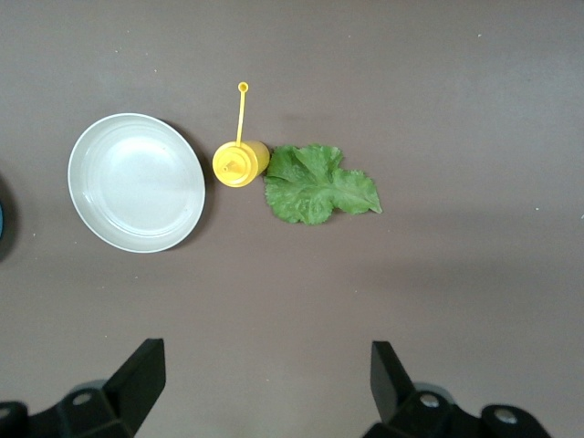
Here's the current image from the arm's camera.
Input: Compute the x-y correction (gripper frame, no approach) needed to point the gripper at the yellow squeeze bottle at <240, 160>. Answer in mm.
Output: 41 millimeters to the left, 97 millimeters up
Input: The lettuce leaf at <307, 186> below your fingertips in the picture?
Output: no
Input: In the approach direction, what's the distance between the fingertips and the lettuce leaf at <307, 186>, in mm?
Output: roughly 343 millimeters
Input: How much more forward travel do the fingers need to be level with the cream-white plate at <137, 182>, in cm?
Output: roughly 36.3 centimeters
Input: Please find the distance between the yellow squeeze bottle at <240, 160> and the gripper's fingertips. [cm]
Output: roughly 22.9 centimeters
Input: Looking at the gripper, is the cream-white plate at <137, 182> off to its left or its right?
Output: left
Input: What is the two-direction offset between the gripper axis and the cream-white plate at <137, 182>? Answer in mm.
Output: 215 millimeters to the left, 75 millimeters up
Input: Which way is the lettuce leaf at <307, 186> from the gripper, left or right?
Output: right
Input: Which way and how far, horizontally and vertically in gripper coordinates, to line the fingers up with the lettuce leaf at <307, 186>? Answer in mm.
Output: 32 millimeters to the right, 68 millimeters up
